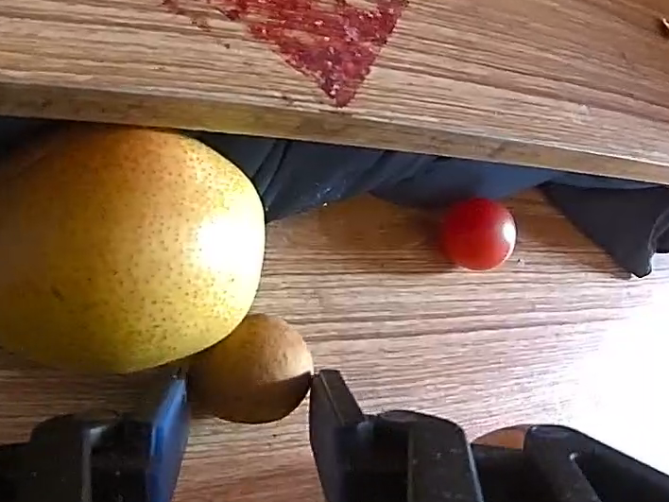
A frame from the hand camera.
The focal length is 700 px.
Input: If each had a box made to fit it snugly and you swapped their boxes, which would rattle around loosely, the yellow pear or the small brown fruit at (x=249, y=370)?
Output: the small brown fruit
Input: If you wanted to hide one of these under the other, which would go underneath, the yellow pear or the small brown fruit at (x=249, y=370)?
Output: the small brown fruit
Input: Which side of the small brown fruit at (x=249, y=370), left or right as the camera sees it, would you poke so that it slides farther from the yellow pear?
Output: left
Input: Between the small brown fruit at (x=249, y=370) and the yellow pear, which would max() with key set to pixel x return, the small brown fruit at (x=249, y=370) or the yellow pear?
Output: the small brown fruit
